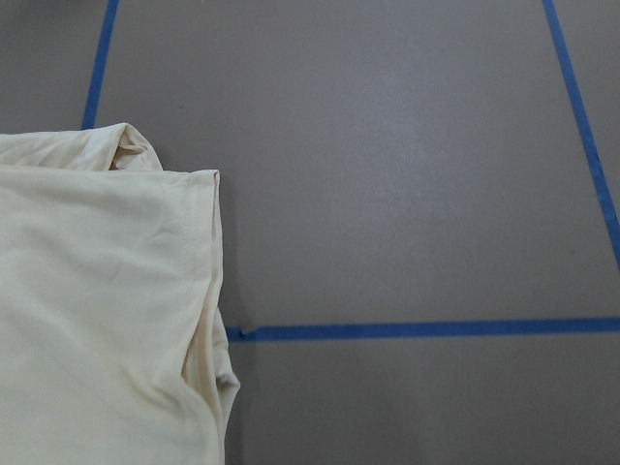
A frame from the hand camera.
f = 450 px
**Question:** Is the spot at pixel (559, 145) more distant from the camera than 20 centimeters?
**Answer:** yes

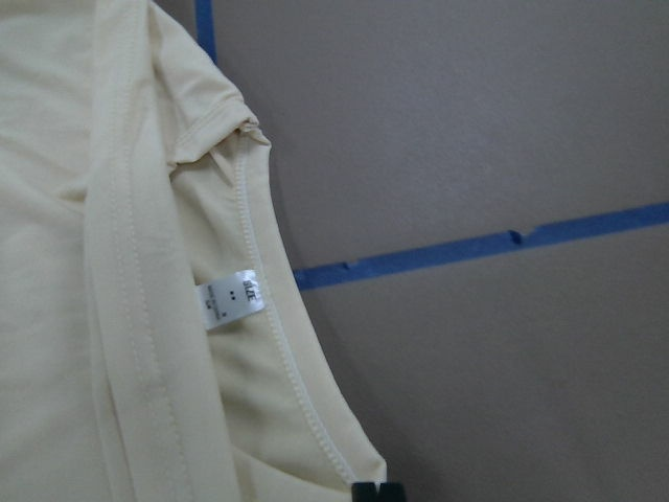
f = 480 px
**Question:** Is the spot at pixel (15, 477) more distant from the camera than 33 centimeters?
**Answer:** no

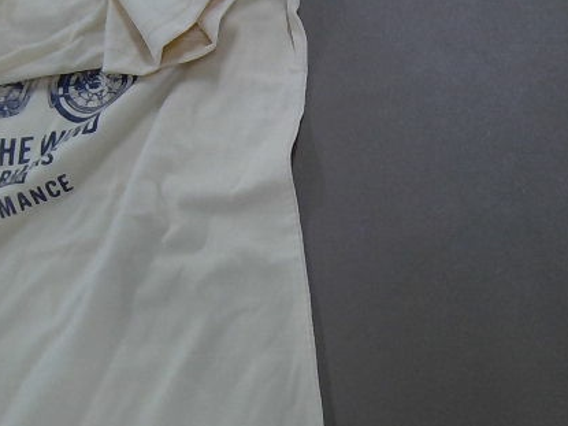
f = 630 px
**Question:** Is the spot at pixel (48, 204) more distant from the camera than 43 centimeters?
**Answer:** no

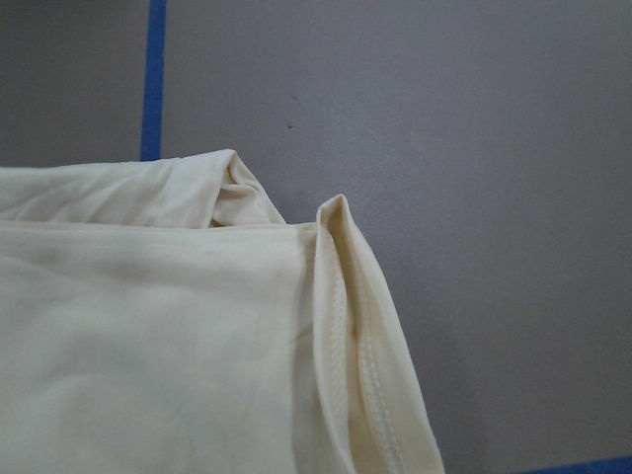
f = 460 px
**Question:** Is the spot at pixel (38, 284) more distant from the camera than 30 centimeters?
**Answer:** no

